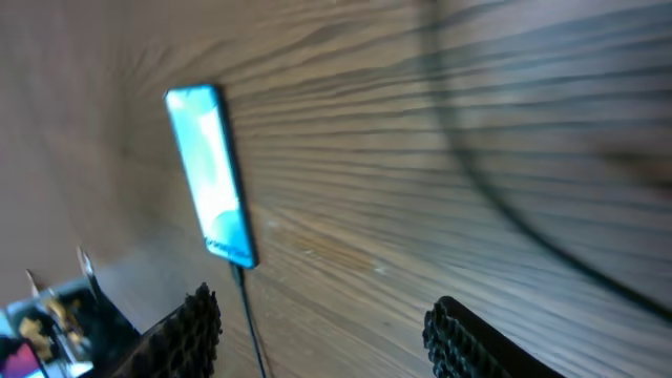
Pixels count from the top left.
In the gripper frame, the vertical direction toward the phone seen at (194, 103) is up.
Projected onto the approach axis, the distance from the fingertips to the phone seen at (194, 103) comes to 19.7 centimetres.
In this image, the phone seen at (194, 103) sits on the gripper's left.
